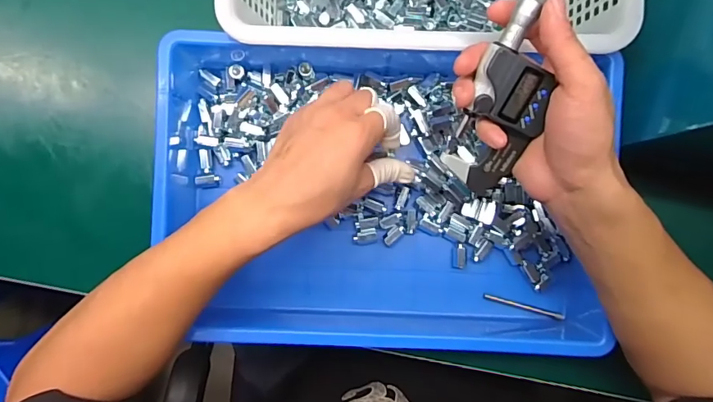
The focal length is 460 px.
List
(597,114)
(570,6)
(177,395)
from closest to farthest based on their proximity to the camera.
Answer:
(597,114) → (570,6) → (177,395)

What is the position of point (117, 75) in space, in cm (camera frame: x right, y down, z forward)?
(-22.3, -11.7, 42.9)

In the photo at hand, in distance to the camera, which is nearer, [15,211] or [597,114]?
[597,114]

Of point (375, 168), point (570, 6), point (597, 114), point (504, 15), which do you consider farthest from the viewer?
point (570, 6)

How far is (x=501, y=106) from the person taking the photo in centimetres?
29.8

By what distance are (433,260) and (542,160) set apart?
15.4cm

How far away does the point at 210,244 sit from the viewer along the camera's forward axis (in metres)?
0.307

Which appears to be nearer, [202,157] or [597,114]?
[597,114]

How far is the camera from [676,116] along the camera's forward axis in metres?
0.342

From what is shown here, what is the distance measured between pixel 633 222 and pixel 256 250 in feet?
0.796

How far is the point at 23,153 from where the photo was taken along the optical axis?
1.400 feet

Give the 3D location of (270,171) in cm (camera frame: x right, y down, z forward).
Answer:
(-6.0, -2.0, 32.1)

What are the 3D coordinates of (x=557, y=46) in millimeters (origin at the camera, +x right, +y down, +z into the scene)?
(117, -90, 268)

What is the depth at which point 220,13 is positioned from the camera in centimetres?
34.3

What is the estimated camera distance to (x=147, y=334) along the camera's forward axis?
0.306 metres

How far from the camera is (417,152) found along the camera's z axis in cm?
41.4

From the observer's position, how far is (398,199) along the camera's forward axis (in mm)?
412

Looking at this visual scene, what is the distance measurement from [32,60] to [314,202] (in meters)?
0.324

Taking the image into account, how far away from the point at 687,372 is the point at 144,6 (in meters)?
0.537

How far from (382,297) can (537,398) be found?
37.1cm

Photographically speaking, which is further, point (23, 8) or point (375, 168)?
point (23, 8)

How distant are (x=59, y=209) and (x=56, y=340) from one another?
0.542 feet

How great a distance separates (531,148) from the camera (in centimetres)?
31.2
